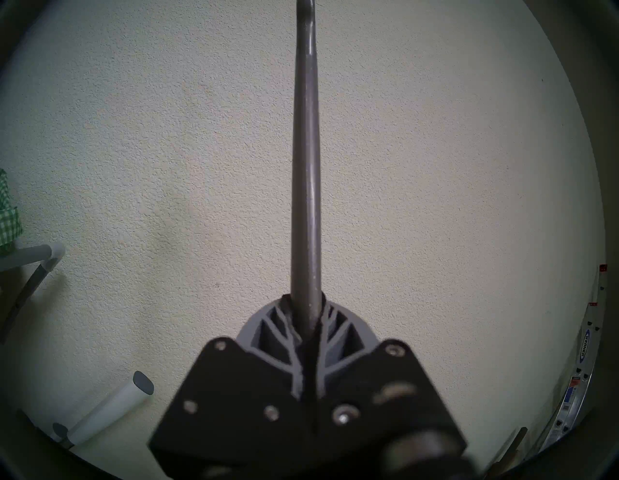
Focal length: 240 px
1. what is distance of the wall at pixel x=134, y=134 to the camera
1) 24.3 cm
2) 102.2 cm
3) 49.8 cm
1
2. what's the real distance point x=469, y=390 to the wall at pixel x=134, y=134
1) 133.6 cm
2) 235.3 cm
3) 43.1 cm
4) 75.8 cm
4
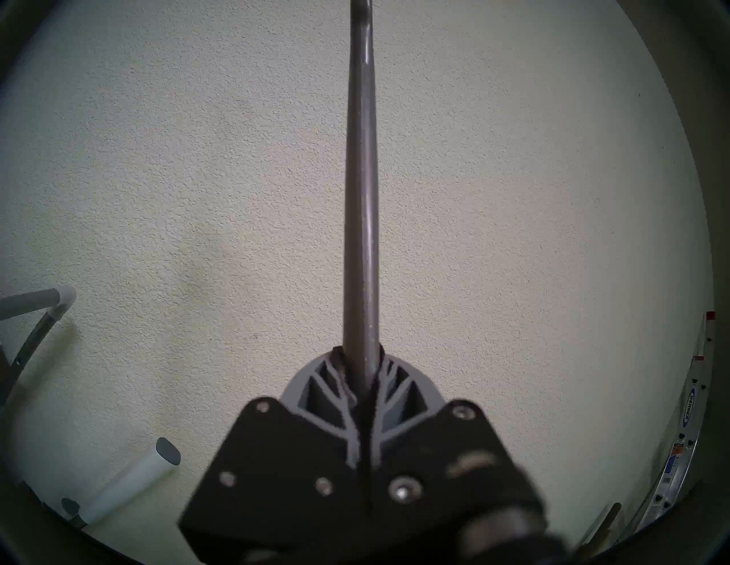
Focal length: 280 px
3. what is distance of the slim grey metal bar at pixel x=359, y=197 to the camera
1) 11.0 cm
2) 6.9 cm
1
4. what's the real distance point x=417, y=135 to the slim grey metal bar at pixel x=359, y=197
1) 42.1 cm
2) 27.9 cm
2
